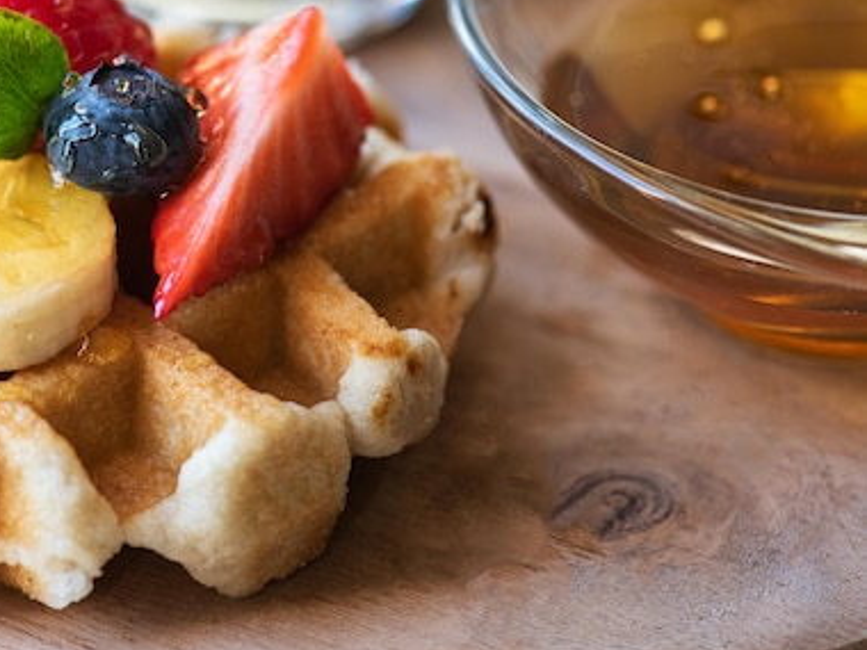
### Would the blueberry near x=122, y=131 make it through a 30 millimeters-wide passage?
Yes.

### The strawberry slice near x=258, y=153: how wide in millimeters? A rough figure will do.
20 millimeters, roughly.

### From where this photo was taken, how far away is the blueberry near x=122, y=131 in millimeters? A rough figure will do.
I'd estimate 279 millimeters.

